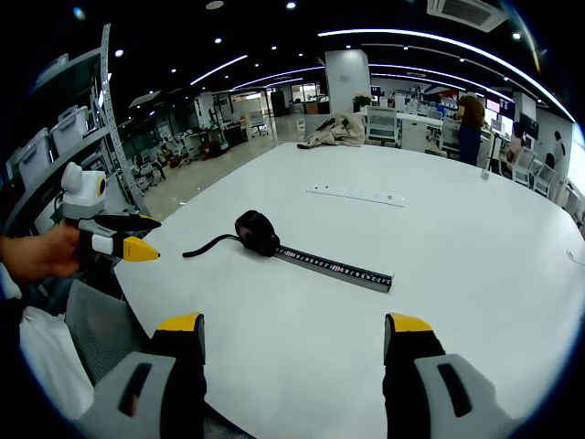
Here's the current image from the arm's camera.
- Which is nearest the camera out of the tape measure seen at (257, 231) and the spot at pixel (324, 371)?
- the spot at pixel (324, 371)
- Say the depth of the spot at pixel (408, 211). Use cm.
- 45.0cm
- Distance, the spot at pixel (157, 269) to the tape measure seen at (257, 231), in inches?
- 12.2in
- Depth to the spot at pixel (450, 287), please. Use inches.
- 10.2in
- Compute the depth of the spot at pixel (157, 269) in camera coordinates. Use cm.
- 40.5cm
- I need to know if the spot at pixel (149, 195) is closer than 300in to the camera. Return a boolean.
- true
